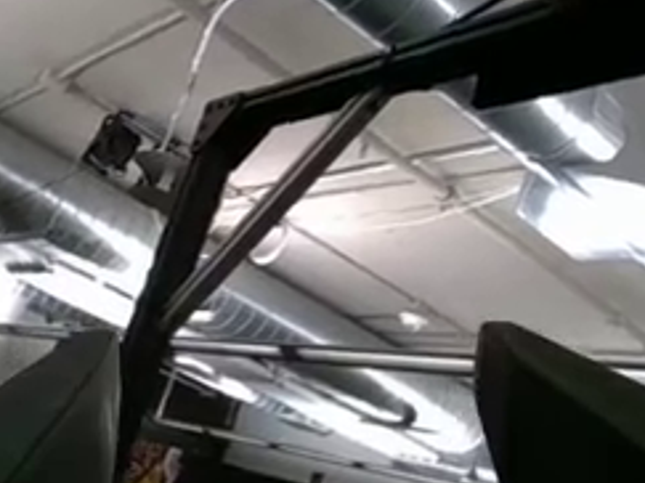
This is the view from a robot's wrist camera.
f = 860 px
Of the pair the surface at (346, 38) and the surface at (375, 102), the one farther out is the surface at (346, 38).
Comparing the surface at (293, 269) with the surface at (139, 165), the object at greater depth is the surface at (293, 269).
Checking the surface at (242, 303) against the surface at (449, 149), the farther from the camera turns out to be the surface at (242, 303).
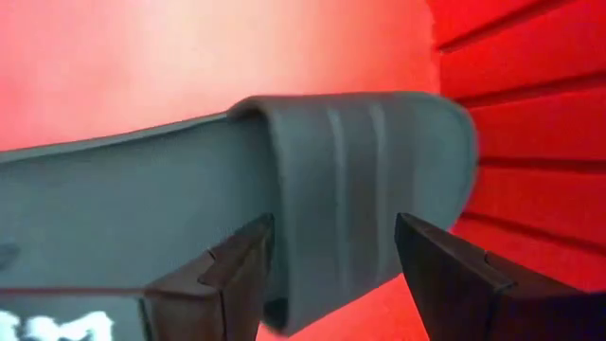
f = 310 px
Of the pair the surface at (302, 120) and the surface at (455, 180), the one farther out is the surface at (455, 180).
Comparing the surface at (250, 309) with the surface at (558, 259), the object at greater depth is the surface at (558, 259).
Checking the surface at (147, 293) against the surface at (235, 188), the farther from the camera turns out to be the surface at (235, 188).
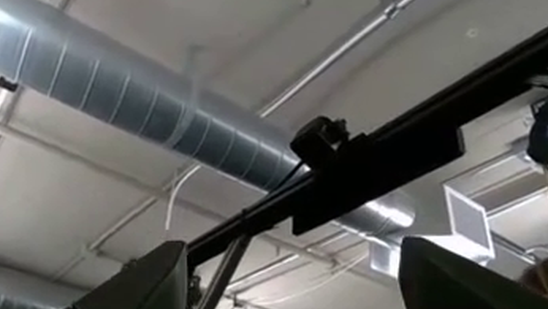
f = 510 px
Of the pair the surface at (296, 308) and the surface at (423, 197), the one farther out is the surface at (296, 308).
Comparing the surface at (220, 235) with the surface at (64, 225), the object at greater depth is the surface at (64, 225).
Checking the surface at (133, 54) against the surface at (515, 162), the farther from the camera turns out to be the surface at (515, 162).
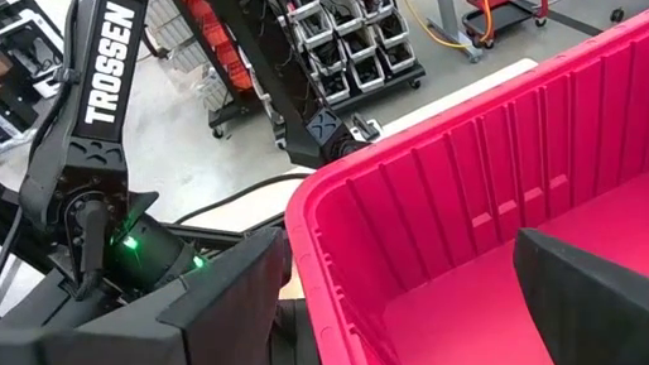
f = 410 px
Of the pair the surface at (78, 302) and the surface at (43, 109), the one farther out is the surface at (43, 109).
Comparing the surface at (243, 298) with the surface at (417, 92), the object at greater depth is the surface at (417, 92).
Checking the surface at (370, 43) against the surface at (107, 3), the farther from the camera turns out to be the surface at (370, 43).
